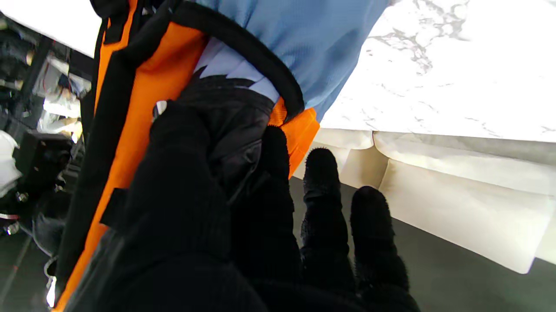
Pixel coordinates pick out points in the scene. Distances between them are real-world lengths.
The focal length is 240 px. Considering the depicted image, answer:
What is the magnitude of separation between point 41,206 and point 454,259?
65.4 cm

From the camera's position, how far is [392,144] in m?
0.625

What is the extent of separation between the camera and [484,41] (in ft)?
0.592

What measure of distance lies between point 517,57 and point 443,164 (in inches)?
15.91

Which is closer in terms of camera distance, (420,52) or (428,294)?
(420,52)

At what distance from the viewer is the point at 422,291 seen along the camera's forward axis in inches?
19.09

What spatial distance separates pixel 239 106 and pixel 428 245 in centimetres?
58.3

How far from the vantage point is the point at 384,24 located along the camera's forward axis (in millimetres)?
202

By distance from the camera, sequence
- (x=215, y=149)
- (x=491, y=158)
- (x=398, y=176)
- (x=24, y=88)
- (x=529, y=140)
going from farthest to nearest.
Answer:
(x=24, y=88) → (x=398, y=176) → (x=491, y=158) → (x=529, y=140) → (x=215, y=149)

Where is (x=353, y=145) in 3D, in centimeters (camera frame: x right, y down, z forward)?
(24.3, -6.2, 71.9)

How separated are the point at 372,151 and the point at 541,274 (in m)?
0.409

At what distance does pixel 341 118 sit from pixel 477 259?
38.1cm

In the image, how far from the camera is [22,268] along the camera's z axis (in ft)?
9.301

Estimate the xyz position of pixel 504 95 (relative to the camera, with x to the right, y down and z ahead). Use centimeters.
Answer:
(22.6, -6.9, 22.9)

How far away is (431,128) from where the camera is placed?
0.358 m

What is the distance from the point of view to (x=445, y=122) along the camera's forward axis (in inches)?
12.88

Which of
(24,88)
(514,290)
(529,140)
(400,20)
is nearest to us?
(400,20)

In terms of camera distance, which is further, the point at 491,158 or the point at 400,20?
the point at 491,158

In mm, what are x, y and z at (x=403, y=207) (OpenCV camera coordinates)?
(316, 102, 572)

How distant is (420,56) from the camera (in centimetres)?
22.3

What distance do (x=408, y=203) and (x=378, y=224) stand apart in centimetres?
52.8

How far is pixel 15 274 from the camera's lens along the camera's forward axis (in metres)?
2.736

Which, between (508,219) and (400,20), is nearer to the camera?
(400,20)
